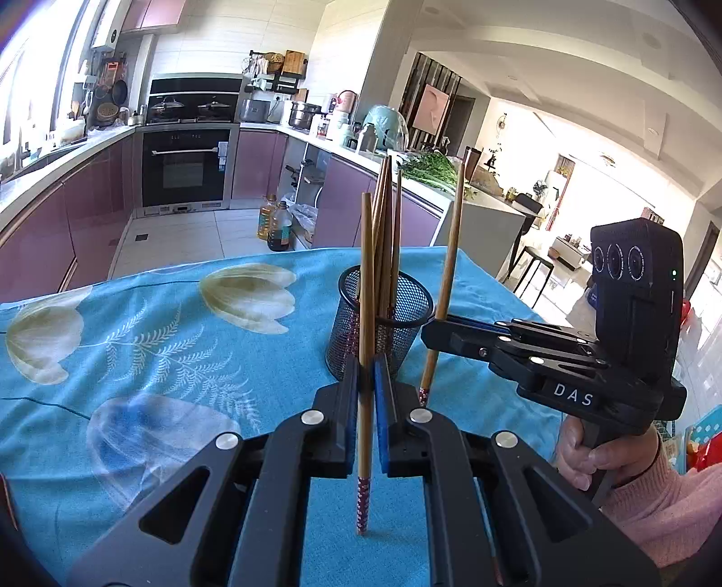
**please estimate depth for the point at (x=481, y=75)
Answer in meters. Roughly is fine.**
2.92 meters

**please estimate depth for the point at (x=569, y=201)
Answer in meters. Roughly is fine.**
4.35 meters

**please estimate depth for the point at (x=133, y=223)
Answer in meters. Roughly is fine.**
1.59 meters

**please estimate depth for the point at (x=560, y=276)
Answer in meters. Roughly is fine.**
3.55 meters

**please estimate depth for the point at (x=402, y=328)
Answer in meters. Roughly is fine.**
0.22 meters

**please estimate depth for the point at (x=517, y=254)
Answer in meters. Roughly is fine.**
2.75 meters

